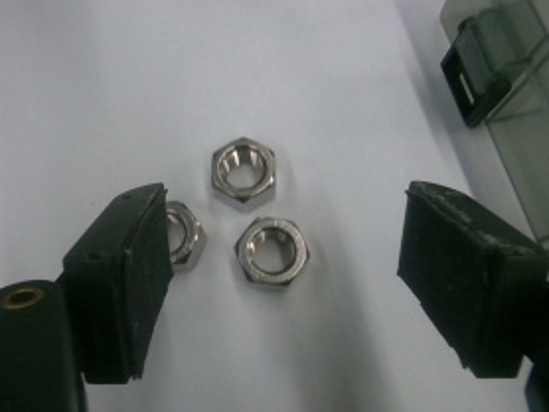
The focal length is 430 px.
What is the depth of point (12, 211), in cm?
14.9
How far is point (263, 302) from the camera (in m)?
0.137
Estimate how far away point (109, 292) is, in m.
0.073
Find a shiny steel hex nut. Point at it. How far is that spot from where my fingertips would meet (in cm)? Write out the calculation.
Where the fingertips would meet: at (290, 251), depth ≈ 11.2 cm
Shiny steel hex nut: at (184, 251), depth ≈ 13.5 cm
Forward = object depth - fingertip depth = 13.5 - 11.2 = 2.3 cm
Right of the fingertips ≈ -3.1 cm
Down from the fingertips ≈ 0.1 cm
Straight-line distance = √(forward² + right² + down²) = √(2.3² + (-3.1)² + 0.1²) = 3.9 cm
